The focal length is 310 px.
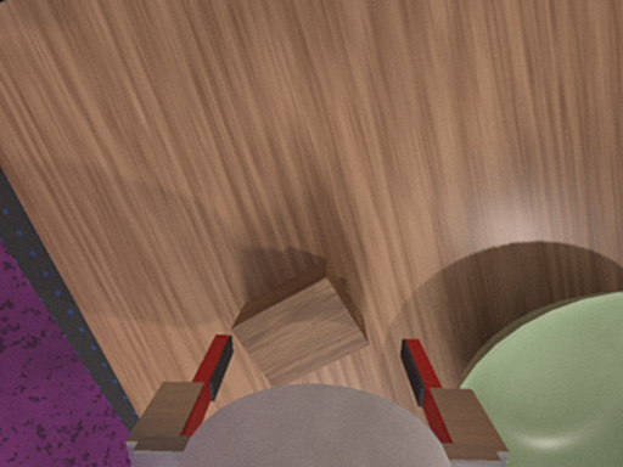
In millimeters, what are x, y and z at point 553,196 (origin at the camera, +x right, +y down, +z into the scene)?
(140, -21, 179)

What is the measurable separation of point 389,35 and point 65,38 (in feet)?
0.583

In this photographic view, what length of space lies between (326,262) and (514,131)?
0.420 ft

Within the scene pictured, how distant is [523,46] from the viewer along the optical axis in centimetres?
16.0

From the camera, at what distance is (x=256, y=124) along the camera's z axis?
0.582 ft

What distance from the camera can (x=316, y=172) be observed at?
18.2 cm

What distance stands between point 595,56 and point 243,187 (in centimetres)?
20.0

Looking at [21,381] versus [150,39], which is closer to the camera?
[150,39]

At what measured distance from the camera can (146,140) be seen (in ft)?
0.600

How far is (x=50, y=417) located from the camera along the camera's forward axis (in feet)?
1.226

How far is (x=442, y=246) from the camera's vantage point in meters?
0.190

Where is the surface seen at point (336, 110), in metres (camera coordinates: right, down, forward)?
(0.014, -0.069, 0.173)

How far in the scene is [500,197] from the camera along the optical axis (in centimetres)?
18.1

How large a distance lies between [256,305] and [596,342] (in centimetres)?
21.7

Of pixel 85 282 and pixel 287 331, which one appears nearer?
pixel 287 331

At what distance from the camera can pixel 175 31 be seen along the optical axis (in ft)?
0.548

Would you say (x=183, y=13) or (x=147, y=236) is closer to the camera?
(x=183, y=13)
